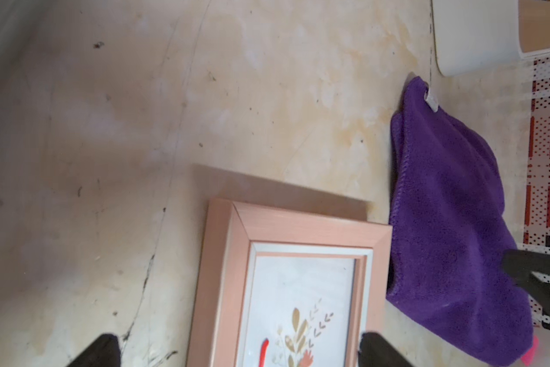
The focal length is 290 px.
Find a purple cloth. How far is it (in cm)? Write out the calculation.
Pixel: (454, 290)
Edge pixels: (408, 84), (470, 355)
Size in pixels = sqrt((470 - 408)**2 + (355 - 84)**2) = 278 px
True size ~ 23.5 cm
Depth = focal length * true size / size in pixels = 290 * 23.5 / 278 = 24.5 cm
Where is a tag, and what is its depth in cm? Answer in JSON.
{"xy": [430, 100], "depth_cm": 26.5}
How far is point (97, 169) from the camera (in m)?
0.120
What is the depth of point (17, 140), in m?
0.105
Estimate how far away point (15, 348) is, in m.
0.107
